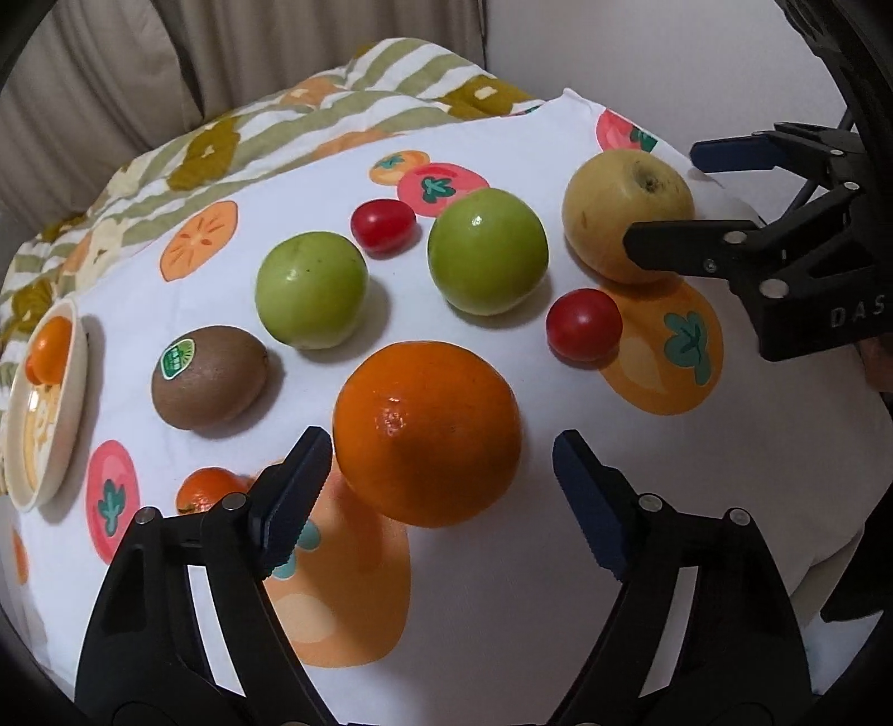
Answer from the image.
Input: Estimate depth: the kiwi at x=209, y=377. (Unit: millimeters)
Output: 118 mm
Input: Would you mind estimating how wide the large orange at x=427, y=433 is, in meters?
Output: 0.057 m
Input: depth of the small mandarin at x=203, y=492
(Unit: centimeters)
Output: 9.9 cm
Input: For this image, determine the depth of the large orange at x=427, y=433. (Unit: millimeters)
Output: 87 mm
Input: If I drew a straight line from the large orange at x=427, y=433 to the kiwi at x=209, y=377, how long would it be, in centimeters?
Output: 9.9 cm
